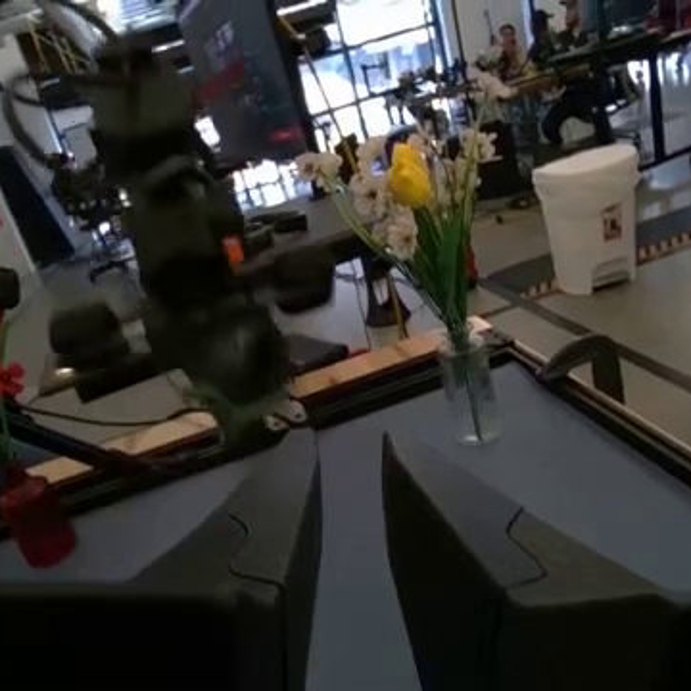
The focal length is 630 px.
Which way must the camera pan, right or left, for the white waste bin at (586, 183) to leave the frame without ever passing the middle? Left
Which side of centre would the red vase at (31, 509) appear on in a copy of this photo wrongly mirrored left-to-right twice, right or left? Left
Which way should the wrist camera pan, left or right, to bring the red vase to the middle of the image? Left
